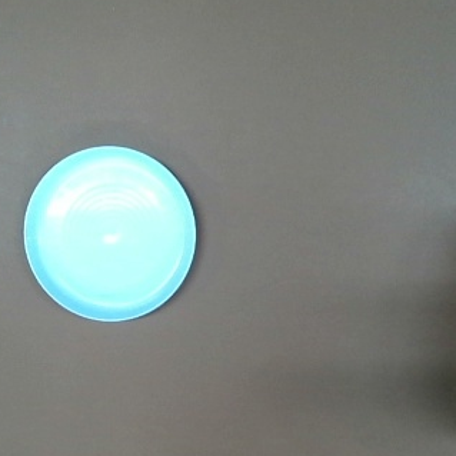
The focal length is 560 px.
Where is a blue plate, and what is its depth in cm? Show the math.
Location: (109, 216)
Edge pixels: (110, 146), (110, 320)
Span in pixels = 320 − 146 = 174 px
True span ≈ 18.6 cm
Depth = focal length × true span / span in pixels = 560 × 18.6 / 174 = 59.9 cm
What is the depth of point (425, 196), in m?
0.585
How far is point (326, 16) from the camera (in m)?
0.568
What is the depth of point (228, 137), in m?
0.589
